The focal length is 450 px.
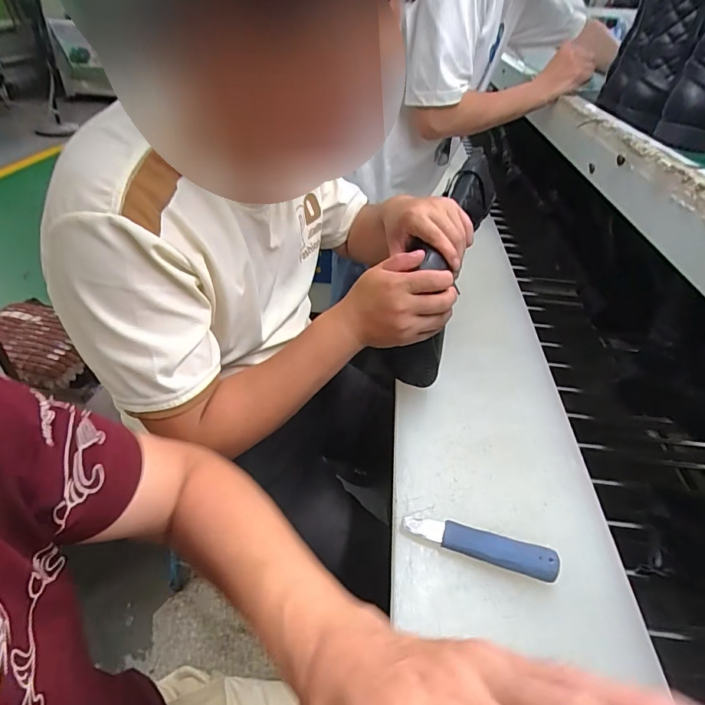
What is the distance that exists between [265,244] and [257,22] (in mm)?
376

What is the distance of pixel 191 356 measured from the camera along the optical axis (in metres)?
0.49

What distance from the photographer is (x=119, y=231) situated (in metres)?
0.41

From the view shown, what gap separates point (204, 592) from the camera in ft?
3.92

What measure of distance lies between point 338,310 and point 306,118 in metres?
0.20

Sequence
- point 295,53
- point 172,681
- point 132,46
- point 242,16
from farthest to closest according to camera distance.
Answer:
point 172,681 → point 132,46 → point 295,53 → point 242,16

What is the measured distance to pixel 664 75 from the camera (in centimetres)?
75.1

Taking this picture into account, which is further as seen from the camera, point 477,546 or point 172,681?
point 172,681

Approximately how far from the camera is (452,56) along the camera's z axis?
2.759ft

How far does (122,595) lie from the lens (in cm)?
114.6

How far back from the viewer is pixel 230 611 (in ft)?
3.83

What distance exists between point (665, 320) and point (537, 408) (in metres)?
0.38

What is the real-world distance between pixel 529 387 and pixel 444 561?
36.0 cm

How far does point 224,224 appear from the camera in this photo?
534 mm

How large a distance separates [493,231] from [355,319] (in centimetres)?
69.7

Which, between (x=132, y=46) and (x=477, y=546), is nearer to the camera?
(x=132, y=46)

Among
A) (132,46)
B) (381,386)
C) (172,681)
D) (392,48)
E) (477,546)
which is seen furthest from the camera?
(381,386)

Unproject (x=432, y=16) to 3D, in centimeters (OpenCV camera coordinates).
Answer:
(14.4, -60.7, 82.4)

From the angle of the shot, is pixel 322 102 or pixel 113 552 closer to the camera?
pixel 322 102

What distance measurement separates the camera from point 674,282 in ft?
2.76

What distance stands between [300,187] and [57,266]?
25.6 cm

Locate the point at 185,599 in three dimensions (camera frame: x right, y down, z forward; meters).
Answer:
(-0.440, 0.652, 1.181)

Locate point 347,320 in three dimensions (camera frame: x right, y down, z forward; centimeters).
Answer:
(-0.6, -3.7, 52.8)
